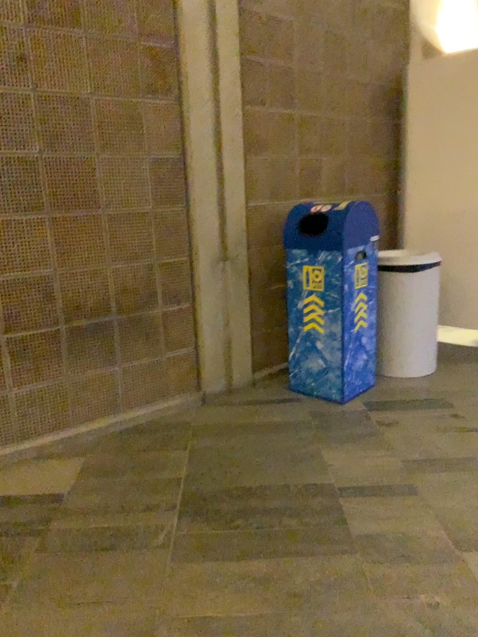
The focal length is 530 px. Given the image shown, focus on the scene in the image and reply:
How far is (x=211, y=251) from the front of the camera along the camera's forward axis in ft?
9.30

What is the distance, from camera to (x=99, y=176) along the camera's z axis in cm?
244

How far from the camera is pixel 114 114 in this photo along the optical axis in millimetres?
2432

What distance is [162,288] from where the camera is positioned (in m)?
2.71

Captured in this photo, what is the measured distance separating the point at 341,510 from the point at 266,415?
91 cm

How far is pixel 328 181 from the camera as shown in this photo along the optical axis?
3.46 meters

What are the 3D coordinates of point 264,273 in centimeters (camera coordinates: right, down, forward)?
(15, -22, 312)

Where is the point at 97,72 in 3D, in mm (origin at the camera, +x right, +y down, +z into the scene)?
(-624, -1061, 2355)

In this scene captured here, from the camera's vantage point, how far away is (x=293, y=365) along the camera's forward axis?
119 inches

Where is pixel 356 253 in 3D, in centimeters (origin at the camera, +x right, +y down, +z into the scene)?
(62, -30, 278)

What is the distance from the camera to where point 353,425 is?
2574mm

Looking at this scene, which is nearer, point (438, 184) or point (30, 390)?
point (30, 390)

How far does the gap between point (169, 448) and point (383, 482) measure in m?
0.95

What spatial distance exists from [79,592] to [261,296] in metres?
1.92

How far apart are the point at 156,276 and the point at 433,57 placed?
2.52 meters

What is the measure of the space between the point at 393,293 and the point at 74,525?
6.97 ft

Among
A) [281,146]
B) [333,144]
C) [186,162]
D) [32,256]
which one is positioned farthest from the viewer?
[333,144]

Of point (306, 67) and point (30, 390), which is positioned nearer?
point (30, 390)

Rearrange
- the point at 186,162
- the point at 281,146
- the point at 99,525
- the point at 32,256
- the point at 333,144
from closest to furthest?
the point at 99,525
the point at 32,256
the point at 186,162
the point at 281,146
the point at 333,144

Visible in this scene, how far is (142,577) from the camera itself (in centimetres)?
160

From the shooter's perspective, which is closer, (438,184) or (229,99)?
(229,99)

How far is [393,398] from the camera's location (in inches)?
114

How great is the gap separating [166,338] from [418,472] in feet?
4.50
